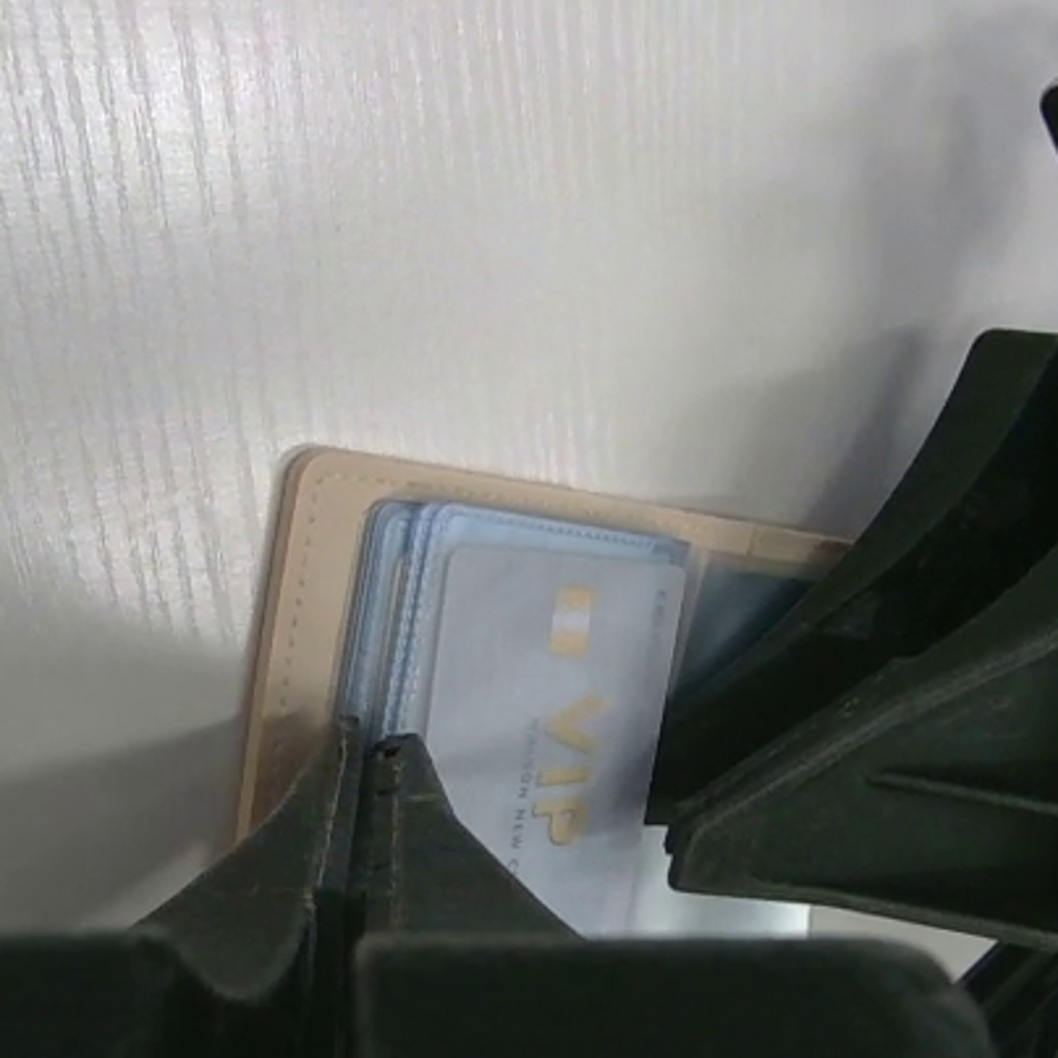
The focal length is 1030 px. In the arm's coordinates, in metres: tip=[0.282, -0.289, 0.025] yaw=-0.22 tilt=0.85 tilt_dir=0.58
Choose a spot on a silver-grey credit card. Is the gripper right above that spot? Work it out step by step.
Silver-grey credit card: at (553, 666)
Where the gripper would land: (342, 734)
Offset right in the image ≈ 0.031 m
Offset up in the image ≈ 0.008 m
Image right, in the arm's axes = (cos(yaw), sin(yaw)) = (cos(-0.22), sin(-0.22)) = (0.976, -0.218)
Image up, in the arm's axes = (-sin(yaw), cos(yaw)) = (0.218, 0.976)
Move = offset right × image right + offset up × image up = 0.031 × (0.976, -0.218) + 0.008 × (0.218, 0.976) = (0.032, 0.001) m
Target = tip + move = (0.282, -0.289) + (0.032, 0.001) = (0.314, -0.288) m
Distance to move = √(0.032² + 0.001²) = 0.032 m
Lined up (within 0.02 m)? 0.032 ≥ 0.02, so no
